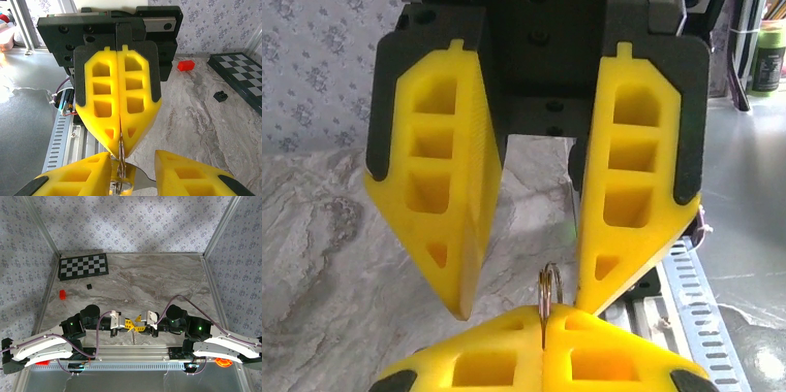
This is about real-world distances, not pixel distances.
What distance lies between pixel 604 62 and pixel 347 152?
68.5cm

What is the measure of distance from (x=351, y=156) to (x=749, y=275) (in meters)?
0.61

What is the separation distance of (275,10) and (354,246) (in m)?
0.42

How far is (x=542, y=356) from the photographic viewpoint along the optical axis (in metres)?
0.07

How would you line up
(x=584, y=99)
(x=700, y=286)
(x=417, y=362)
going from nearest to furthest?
1. (x=417, y=362)
2. (x=584, y=99)
3. (x=700, y=286)

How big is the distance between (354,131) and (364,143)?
0.093 feet

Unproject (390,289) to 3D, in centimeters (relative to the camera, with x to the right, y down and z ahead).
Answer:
(-14.9, 10.5, 46.3)

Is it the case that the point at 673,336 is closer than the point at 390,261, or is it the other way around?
the point at 673,336

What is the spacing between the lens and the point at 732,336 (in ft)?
1.23

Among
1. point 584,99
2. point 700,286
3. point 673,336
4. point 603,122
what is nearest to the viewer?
point 603,122

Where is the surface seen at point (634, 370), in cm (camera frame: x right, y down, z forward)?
(1.8, 2.8, 6.6)

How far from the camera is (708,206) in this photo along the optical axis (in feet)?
1.64

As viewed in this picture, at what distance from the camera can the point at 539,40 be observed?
0.12m

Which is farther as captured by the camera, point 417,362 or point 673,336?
point 673,336

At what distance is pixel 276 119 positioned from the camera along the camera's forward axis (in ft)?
2.52

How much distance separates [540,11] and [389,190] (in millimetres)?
64

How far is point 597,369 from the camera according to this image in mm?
74

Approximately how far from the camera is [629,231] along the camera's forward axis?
9.0 centimetres

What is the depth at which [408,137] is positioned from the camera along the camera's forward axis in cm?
9.7

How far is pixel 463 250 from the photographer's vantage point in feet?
0.31

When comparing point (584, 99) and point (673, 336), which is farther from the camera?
point (673, 336)

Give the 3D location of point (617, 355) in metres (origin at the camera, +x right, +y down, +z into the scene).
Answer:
(0.016, 0.028, 0.071)

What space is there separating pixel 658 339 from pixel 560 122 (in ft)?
1.00
